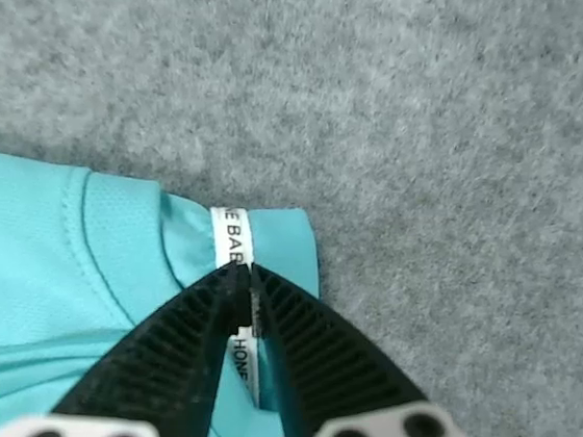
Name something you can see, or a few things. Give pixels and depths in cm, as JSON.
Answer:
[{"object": "white label", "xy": [232, 237], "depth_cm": 13.1}]

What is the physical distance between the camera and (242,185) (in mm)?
145

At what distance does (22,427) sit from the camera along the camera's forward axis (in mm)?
74

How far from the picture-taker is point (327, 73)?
14.4 centimetres

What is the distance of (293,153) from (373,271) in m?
0.047

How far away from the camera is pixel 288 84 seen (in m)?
0.143

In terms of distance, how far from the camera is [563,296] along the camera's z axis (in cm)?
16.9

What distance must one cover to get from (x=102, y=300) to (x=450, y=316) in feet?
0.365

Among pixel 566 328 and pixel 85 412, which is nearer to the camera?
pixel 85 412

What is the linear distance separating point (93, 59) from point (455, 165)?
0.377 feet

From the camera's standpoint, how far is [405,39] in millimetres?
146

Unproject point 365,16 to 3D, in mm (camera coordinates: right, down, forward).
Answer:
(22, -61, 143)

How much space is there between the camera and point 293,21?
0.140 metres

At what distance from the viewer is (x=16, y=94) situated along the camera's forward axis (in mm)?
132

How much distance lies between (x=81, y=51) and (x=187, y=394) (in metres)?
0.100

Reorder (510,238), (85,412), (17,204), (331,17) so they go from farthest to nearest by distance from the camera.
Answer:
(510,238), (331,17), (17,204), (85,412)

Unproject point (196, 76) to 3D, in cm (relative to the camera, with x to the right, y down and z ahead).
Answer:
(-2.8, -4.2, 13.8)
